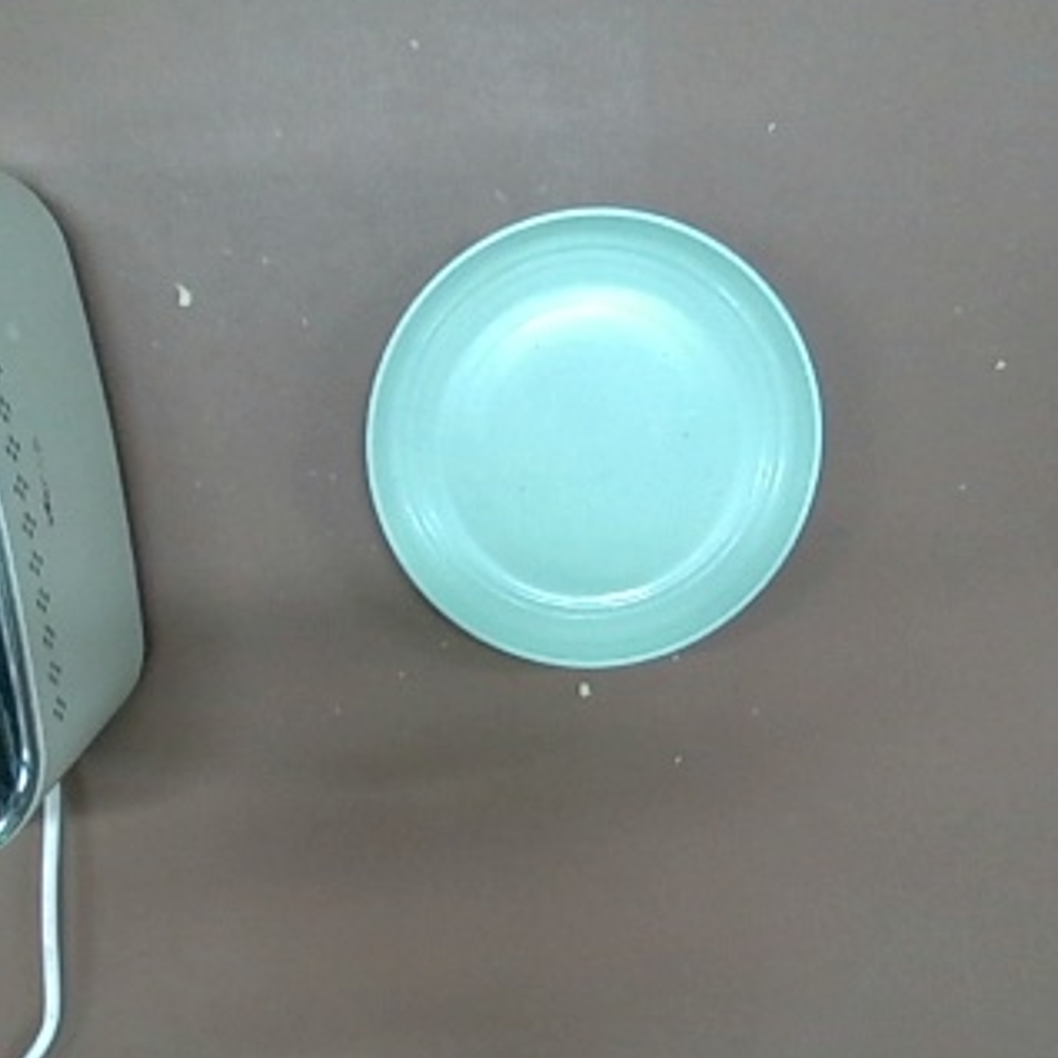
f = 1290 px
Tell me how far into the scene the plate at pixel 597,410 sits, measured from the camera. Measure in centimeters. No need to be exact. 57
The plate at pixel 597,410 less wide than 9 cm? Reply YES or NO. NO.
